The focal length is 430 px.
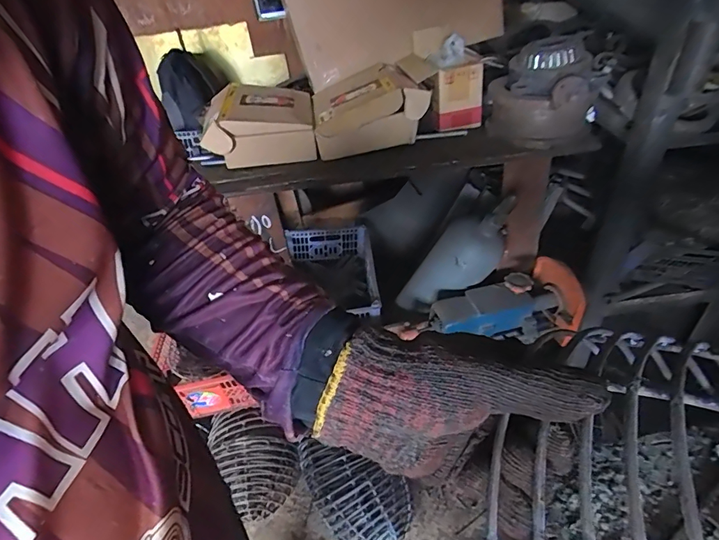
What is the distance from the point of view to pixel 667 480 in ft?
0.888

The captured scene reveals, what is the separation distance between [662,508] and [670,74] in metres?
0.926

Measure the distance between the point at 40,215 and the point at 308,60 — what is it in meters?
1.111

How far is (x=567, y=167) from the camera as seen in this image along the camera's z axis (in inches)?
54.10

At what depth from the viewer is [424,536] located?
1.085 m

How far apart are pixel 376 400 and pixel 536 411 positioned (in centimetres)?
8.3

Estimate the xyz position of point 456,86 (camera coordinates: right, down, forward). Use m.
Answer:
(0.240, -0.454, 1.068)

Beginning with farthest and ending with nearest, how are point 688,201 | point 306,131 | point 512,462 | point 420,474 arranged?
point 688,201, point 306,131, point 420,474, point 512,462

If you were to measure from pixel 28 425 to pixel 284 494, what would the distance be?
110.5cm

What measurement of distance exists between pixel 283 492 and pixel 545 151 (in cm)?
108.3

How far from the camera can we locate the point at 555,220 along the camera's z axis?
1439 millimetres

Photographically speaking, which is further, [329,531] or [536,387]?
[329,531]

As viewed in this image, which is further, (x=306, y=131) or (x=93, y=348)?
(x=306, y=131)

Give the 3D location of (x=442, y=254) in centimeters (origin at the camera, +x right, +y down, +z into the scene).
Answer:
(21.7, -4.1, 112.3)

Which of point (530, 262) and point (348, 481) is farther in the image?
point (530, 262)

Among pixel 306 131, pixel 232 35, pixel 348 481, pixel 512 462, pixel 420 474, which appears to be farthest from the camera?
pixel 232 35

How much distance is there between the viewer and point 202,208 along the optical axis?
30.2cm

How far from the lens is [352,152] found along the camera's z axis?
965mm

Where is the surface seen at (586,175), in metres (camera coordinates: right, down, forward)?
(0.719, -0.299, 1.369)

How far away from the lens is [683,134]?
3.300ft

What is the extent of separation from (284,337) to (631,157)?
126.3 centimetres

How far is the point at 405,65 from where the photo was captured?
1.123 m

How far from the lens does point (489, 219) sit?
1.062 m
